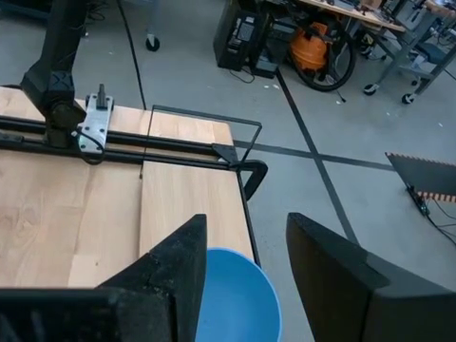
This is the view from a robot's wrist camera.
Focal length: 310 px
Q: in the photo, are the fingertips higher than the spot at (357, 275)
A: yes
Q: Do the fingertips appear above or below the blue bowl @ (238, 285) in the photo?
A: above
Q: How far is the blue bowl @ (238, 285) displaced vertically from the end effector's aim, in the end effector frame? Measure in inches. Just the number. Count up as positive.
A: -8.9
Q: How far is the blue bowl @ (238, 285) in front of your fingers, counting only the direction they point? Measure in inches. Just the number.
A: 9.2
